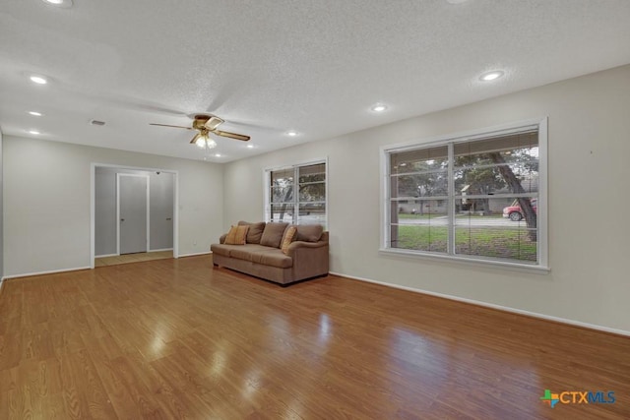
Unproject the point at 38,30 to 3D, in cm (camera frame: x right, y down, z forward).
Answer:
(-206, -134, 200)

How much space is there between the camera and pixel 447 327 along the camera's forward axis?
279 centimetres

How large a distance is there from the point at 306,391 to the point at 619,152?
3.56 m

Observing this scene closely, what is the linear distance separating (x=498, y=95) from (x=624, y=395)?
3012 mm

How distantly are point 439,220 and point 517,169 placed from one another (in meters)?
1.10

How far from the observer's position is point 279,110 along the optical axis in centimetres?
370

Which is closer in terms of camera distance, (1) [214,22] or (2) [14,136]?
(1) [214,22]

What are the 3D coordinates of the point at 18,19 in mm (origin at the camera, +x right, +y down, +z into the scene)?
(-2081, -1339, 1881)

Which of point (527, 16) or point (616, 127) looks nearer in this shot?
point (527, 16)

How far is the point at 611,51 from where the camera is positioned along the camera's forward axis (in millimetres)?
2340

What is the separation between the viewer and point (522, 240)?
10.5ft

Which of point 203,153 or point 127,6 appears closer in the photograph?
point 127,6

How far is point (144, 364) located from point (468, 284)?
3599 mm

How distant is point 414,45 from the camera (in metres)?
2.24

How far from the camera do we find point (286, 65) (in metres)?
2.54

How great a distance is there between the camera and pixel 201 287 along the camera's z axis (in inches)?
167

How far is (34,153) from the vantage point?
502 cm

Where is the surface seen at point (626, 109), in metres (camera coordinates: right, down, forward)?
(2.97, -0.96, 2.56)

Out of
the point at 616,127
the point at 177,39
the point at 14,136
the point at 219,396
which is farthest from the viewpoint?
the point at 14,136

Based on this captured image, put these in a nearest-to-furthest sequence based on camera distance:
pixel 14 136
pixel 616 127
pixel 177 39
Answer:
pixel 177 39
pixel 616 127
pixel 14 136

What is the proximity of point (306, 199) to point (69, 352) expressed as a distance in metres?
4.19

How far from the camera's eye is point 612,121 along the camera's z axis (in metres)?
2.62

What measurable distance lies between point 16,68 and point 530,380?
507cm
